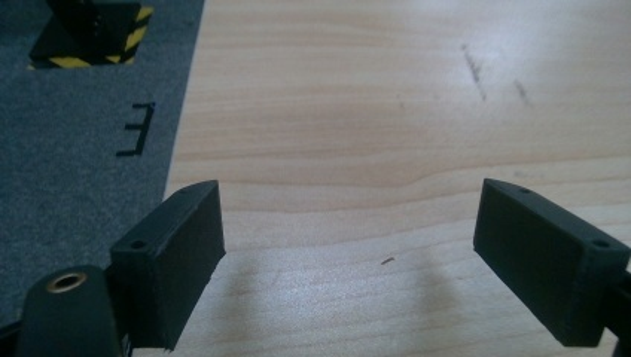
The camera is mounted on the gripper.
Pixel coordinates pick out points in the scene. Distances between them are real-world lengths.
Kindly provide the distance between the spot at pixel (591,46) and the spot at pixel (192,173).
Looks like 225 mm.

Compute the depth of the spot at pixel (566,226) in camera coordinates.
About 68 mm from the camera.

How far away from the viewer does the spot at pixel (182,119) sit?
Roughly 153 mm from the viewpoint.

